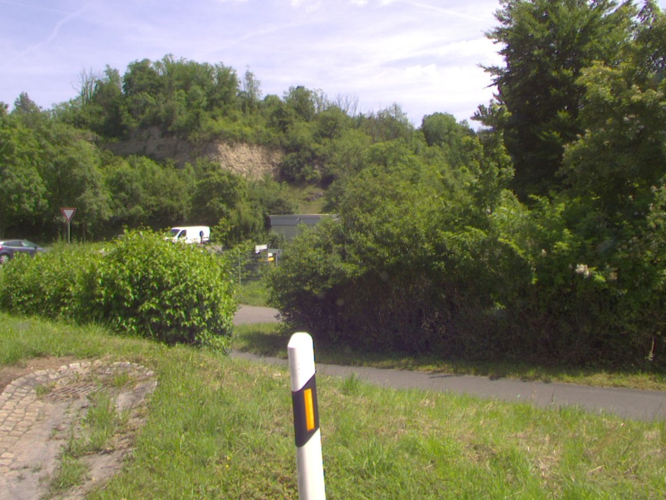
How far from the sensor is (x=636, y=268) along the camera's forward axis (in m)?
10.6

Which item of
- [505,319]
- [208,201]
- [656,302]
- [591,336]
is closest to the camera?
[656,302]

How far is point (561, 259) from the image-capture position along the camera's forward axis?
36.7ft

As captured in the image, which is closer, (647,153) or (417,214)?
(647,153)

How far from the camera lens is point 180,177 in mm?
76477

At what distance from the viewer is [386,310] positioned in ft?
45.5

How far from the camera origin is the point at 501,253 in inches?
464

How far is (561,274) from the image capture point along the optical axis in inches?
437

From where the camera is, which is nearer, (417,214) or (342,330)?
(417,214)

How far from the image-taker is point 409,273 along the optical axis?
13229mm

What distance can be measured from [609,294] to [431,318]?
371cm

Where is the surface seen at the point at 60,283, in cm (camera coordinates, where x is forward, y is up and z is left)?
(1031, -62, 521)

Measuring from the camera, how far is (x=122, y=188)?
72481 mm

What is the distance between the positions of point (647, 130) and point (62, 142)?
180 feet

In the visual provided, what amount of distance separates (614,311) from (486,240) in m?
2.77

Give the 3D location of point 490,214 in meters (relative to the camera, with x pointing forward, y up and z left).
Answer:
(12.79, 0.78, -3.55)

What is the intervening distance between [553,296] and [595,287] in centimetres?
81

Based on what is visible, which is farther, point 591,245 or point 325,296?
point 325,296

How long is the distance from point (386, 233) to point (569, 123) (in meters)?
10.1

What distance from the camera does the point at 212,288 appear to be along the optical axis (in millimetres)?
8200

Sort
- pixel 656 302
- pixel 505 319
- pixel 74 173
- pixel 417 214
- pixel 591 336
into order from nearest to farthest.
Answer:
pixel 656 302, pixel 591 336, pixel 505 319, pixel 417 214, pixel 74 173

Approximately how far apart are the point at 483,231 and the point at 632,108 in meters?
3.75

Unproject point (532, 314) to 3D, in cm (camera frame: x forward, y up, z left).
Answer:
(1170, -128, -410)
